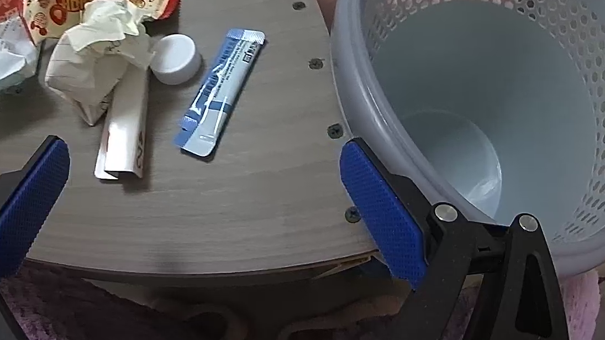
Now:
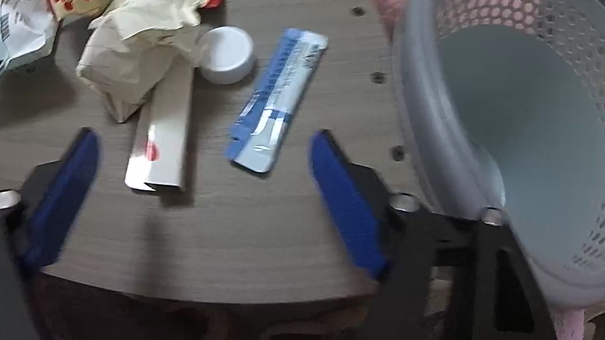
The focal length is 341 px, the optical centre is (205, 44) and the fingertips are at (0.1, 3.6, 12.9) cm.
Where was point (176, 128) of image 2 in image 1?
[130, 124]
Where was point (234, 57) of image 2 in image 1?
[181, 59]
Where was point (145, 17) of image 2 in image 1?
[94, 33]
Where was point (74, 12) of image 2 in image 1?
[50, 37]
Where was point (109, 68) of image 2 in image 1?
[68, 77]
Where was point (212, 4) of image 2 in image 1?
[164, 15]
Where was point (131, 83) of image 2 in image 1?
[88, 88]
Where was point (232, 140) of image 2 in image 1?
[181, 131]
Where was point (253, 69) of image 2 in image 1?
[201, 68]
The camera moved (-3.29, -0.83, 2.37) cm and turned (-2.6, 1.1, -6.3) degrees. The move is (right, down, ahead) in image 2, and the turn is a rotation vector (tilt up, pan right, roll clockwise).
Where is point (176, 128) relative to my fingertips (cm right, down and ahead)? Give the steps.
Same point in image 1: (130, 124)
Lens distortion: small
With the camera's turn undone = (130, 124) rotated by (2.6, -1.1, 6.3) degrees = (116, 99)
Parallax in x = 116 − 176 = -60 px
Pixels from centre = 116 − 205 = -89 px
Depth = (focal length × move right − pixels from centre × move ahead) ÷ parallax = (341 × (-3.29) − (-89) × 2.37) ÷ (-60) = (-1121.89 − (-210.93)) ÷ (-60) = -910.96 ÷ (-60) = 15.2 cm
Right of the camera = (x − centre x) × depth ÷ focal length = (176 − 205) × 15.2 ÷ 341 = -1.3 cm
Down from the camera = (y − centre y) × depth ÷ focal length = (128 − 44) × 15.2 ÷ 341 = 3.7 cm
Offset = (right, down, depth) − fingertips = (-1.3, 3.7, 15.2) − (0.1, 3.6, 12.9) = (-1.4, 0.1, 2.3) cm
Would closing now pinch that exact spot? no
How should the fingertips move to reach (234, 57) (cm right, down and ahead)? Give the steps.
Same point in image 1: (181, 59)
Lens distortion: small
With the camera's turn undone = (181, 59) rotated by (2.6, -1.1, 6.3) degrees = (174, 40)
Parallax in x = 174 − 234 = -60 px
Pixels from centre = 174 − 205 = -31 px
Depth = (focal length × move right − pixels from centre × move ahead) ÷ parallax = (341 × (-3.29) − (-31) × 2.37) ÷ (-60) = (-1121.89 − (-73.47)) ÷ (-60) = -1048.42 ÷ (-60) = 17.5 cm
Right of the camera = (x − centre x) × depth ÷ focal length = (234 − 205) × 17.5 ÷ 341 = 1.5 cm
Down from the camera = (y − centre y) × depth ÷ focal length = (57 − 44) × 17.5 ÷ 341 = 0.7 cm
Offset = (right, down, depth) − fingertips = (1.5, 0.7, 17.5) − (0.1, 3.6, 12.9) = (1.4, -2.9, 4.6) cm
Would closing now pinch that exact spot? no
